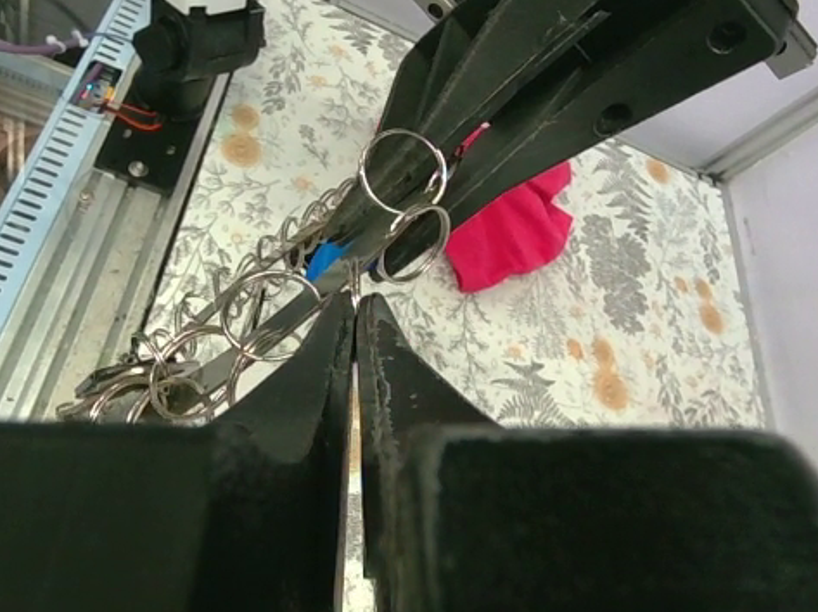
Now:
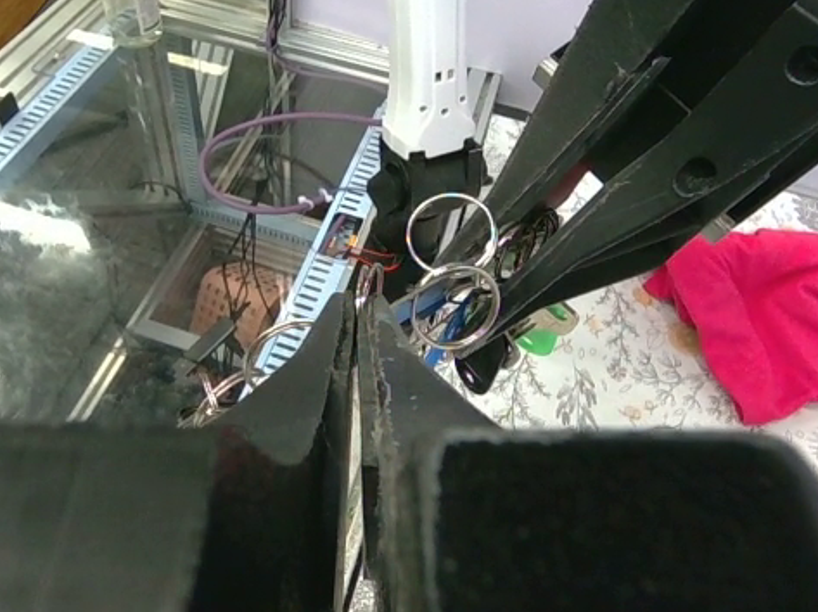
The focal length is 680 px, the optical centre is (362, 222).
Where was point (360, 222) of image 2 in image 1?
[119, 73]
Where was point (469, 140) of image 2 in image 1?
[251, 0]
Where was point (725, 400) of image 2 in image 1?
[449, 270]
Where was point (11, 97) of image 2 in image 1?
out of view
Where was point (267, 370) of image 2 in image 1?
out of view
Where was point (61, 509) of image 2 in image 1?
on the gripper
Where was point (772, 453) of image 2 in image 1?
on the gripper
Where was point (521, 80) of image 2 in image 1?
out of view
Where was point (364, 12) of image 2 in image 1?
out of view
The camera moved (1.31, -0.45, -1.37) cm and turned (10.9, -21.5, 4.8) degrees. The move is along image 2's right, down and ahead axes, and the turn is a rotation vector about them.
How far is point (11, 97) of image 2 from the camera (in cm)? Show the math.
In image 1: out of view, so can't triangulate
Depth ≈ 73.9 cm
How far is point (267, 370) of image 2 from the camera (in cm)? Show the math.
In image 1: out of view, so can't triangulate
Depth ≈ 57.3 cm
